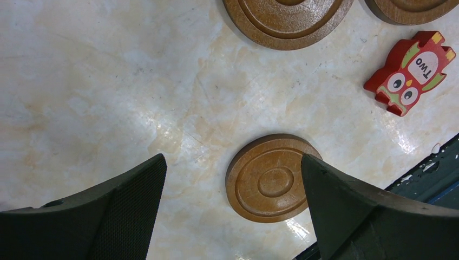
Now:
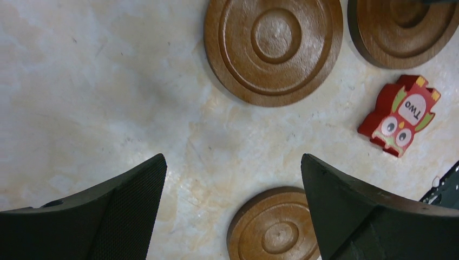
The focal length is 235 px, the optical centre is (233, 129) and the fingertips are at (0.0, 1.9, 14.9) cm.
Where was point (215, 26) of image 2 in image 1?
out of view
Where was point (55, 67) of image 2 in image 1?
out of view
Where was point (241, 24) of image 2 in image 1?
out of view
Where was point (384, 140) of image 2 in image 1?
[388, 96]
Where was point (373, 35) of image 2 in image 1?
out of view
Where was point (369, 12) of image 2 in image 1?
out of view
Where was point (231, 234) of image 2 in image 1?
[230, 172]
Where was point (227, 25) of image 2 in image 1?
out of view
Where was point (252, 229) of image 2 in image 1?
[250, 170]
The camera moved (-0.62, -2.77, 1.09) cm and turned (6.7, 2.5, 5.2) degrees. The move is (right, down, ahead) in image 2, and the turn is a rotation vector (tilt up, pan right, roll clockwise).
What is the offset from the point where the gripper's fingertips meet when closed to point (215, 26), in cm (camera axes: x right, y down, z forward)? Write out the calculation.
Same point in image 1: out of view, so can't triangulate
Depth by eye ≈ 16.7 cm
Right of the camera = (x - centre x) * depth / focal length = (215 - 233) * 16.7 / 235 = -1.3 cm
Down from the camera = (y - centre y) * depth / focal length = (26 - 129) * 16.7 / 235 = -7.3 cm
Offset = (right, down, depth) - fingertips = (-1.3, -7.3, 16.7) - (0.0, 1.9, 14.9) = (-1.3, -9.2, 1.8) cm
If I closed now, would that point be between the fingertips? no
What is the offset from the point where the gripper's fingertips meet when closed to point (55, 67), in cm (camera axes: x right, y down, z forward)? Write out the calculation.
Same point in image 1: out of view, so can't triangulate
Depth by eye ≈ 15.9 cm
Right of the camera ≈ -12.2 cm
Down from the camera ≈ -4.3 cm
Offset = (right, down, depth) - fingertips = (-12.2, -4.3, 15.9) - (0.0, 1.9, 14.9) = (-12.2, -6.2, 1.0) cm
If I closed now, would that point be between the fingertips? no
